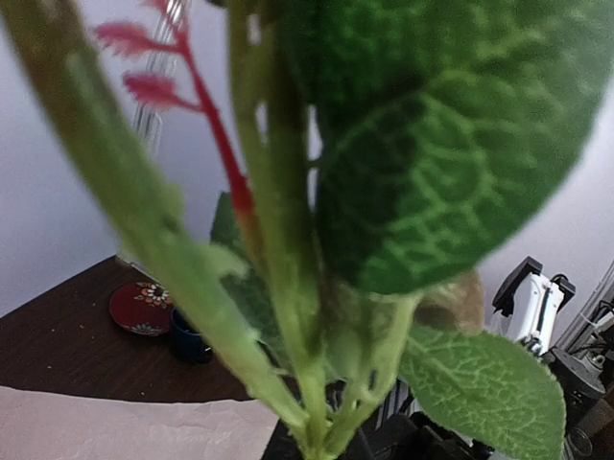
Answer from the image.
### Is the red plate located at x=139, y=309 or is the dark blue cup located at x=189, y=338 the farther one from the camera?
red plate

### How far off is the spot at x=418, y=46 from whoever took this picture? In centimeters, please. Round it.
4

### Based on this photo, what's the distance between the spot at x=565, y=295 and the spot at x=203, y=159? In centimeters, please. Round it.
68

